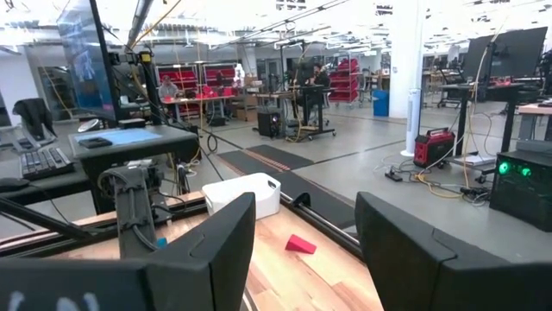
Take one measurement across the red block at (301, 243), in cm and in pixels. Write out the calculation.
True span ≈ 6.3 cm
Edges: (288, 242), (316, 246)
Span in pixels = √((316 - 288)² + (246 - 242)²) = 28 px
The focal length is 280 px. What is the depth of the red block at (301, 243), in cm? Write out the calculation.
Depth = focal length × true span / span in pixels = 280 × 6.3 / 28 = 63.0 cm
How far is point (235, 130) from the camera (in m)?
6.21
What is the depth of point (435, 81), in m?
5.11
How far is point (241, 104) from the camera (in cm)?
611.6
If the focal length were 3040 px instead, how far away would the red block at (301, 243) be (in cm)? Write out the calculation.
Depth = focal length × true span / span in pixels = 3040 × 6.3 / 28 = 684.0 cm
